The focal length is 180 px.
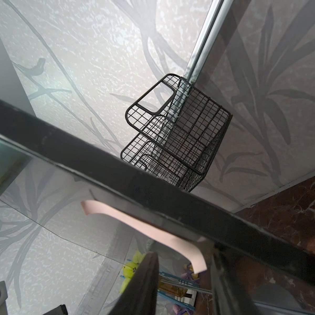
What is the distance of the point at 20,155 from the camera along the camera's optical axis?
85mm

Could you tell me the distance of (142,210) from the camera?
3.16 inches

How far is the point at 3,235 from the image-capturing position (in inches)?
33.48

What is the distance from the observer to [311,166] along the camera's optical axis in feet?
1.366

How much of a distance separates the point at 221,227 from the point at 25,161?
0.306 feet

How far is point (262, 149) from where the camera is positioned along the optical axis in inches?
18.06

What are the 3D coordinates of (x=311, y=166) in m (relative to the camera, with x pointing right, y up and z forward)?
(0.410, -0.022, 0.414)

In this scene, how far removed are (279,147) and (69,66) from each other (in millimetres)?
629

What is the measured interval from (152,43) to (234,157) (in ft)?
1.203

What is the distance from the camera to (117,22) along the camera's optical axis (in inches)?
15.86

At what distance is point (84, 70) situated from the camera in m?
0.546

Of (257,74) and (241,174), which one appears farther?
(241,174)

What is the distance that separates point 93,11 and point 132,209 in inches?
18.56

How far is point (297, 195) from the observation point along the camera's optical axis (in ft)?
1.358

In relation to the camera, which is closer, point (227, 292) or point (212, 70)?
point (227, 292)

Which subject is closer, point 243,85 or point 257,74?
point 257,74

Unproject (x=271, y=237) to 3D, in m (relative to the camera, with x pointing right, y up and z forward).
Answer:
(0.058, -0.038, 0.081)

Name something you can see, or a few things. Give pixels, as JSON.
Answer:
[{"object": "black wire basket", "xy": [177, 136]}, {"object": "note", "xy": [144, 227]}]
